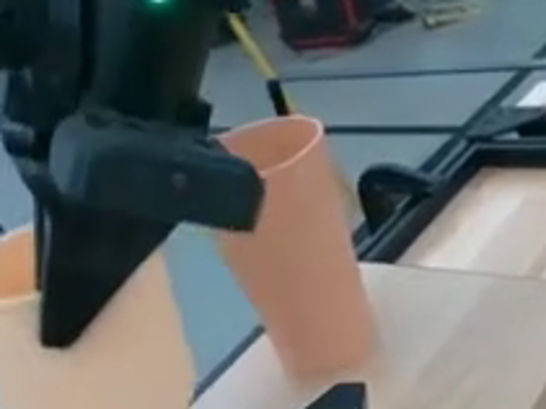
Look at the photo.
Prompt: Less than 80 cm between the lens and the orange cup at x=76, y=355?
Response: Yes.

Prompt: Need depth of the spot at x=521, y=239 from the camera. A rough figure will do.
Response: I'd estimate 60 cm.

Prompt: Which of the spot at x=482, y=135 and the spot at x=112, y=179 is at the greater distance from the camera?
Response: The spot at x=482, y=135 is further.

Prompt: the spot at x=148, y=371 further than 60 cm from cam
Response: No.

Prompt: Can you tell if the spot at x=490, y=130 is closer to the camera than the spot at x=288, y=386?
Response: No.

